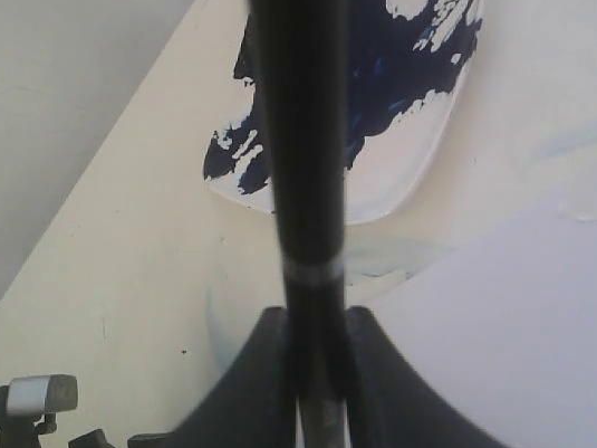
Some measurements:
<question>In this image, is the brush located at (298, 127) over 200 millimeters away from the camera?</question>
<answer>No</answer>
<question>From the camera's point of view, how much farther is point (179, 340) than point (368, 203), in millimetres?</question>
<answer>Roughly 157 millimeters farther from the camera.</answer>
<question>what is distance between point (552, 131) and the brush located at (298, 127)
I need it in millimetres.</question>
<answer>Roughly 233 millimeters.</answer>
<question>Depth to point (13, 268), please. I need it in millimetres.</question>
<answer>Point (13, 268) sits about 1013 millimeters away.</answer>
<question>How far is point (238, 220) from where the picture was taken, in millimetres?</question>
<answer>454 millimeters or so.</answer>
